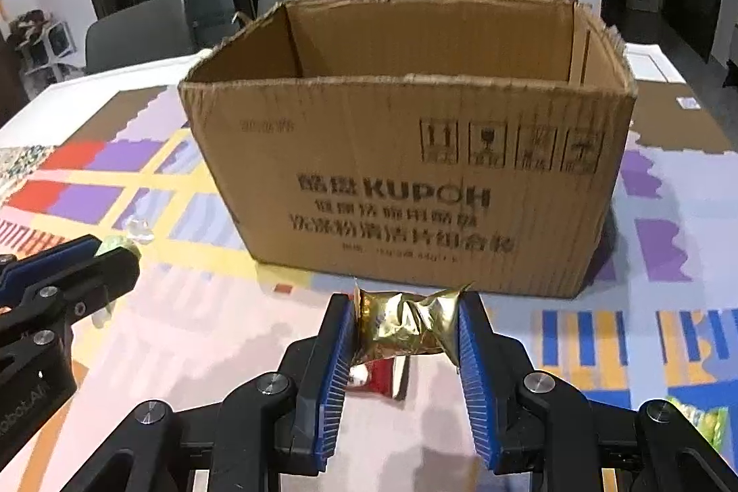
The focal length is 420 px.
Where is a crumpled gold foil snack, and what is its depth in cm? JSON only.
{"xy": [405, 324], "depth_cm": 10.8}
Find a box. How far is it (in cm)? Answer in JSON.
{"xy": [408, 159], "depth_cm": 19.5}
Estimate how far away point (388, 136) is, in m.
0.189
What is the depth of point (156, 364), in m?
0.236
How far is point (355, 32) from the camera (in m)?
0.306
